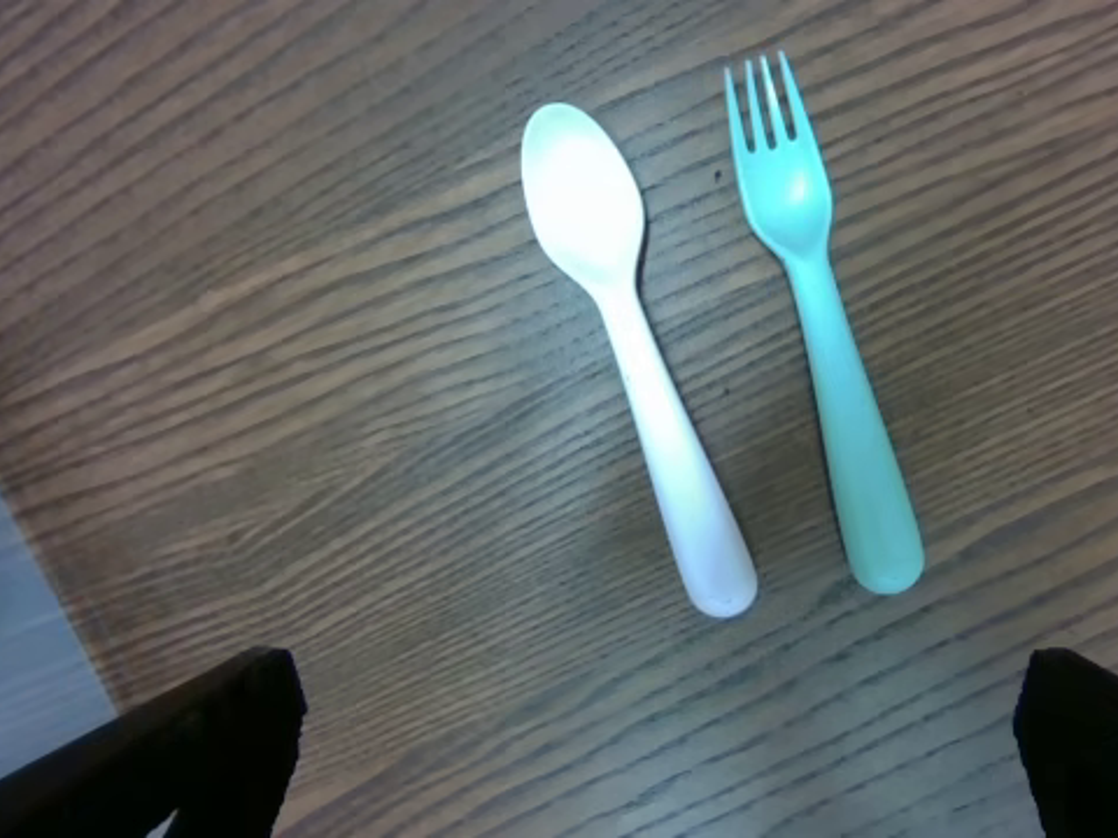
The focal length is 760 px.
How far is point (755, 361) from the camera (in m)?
0.229
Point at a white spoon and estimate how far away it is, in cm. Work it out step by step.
Pixel: (585, 201)
Edge pixels: (542, 107), (752, 602)
Size in the image = √((752 − 542)² + (602 − 107)²) = 538 px
True size ≈ 15.9 cm
Distance from the camera = focal length × true size / size in the image = 760 × 15.9 / 538 = 22.5 cm
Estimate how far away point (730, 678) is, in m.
0.239
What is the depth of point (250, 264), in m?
0.238
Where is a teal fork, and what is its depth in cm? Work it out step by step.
Pixel: (781, 166)
Edge pixels: (747, 61), (898, 589)
Size in the image = √((898 − 747)² + (589 − 61)²) = 549 px
True size ≈ 16.3 cm
Distance from the camera = focal length × true size / size in the image = 760 × 16.3 / 549 = 22.6 cm
